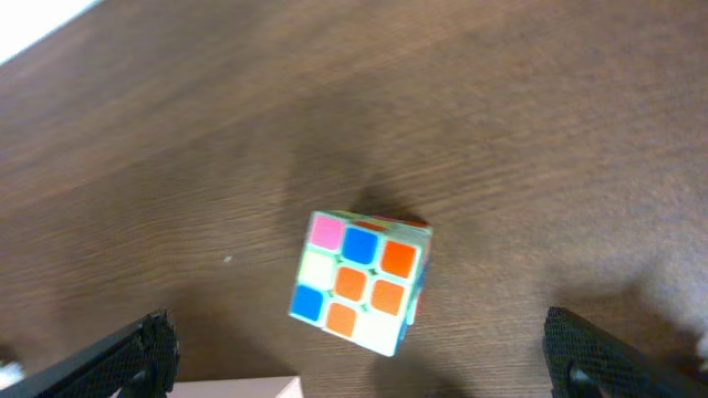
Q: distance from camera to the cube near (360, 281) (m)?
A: Around 0.172 metres.
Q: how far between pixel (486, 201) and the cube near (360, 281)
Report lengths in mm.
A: 89 millimetres or so.
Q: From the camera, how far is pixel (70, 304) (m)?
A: Around 0.332 metres.
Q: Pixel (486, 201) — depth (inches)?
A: I'd say 8.1 inches.
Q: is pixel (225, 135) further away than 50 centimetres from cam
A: nope
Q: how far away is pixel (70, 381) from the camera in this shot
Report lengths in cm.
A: Close to 6.1 centimetres.
